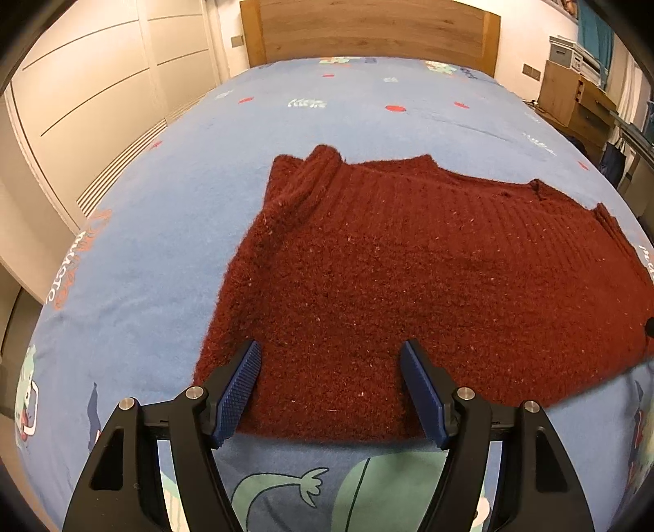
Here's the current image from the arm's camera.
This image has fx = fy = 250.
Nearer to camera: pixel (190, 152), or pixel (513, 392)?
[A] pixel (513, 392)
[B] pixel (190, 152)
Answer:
A
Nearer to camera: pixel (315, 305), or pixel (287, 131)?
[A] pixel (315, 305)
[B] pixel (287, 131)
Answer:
A
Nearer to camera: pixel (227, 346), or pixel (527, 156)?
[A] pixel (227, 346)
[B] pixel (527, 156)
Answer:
A
